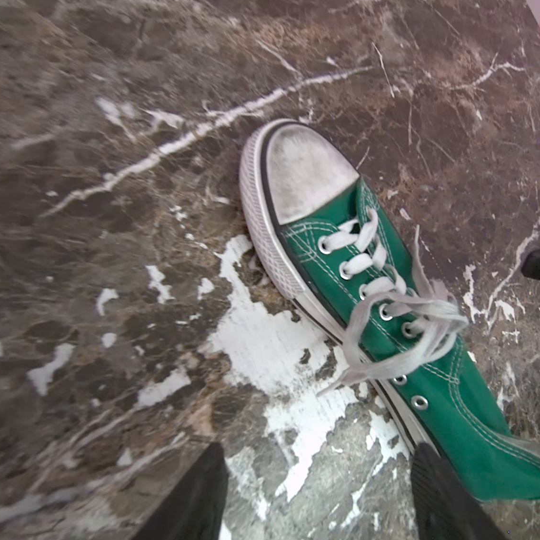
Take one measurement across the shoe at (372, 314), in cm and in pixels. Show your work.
Real size ≈ 23.9 cm
Edge pixels: (255, 132), (491, 499)
Size in the image = √((491 − 255)² + (499 − 132)²) = 436 px
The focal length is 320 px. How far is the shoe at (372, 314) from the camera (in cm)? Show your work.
Distance = focal length × real size ÷ size in the image = 320 × 23.9 ÷ 436 = 17.5 cm
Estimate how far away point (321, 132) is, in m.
0.248
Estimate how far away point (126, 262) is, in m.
0.166
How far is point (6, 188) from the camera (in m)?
0.151
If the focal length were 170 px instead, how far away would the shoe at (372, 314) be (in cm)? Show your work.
Distance = focal length × real size ÷ size in the image = 170 × 23.9 ÷ 436 = 9.3 cm
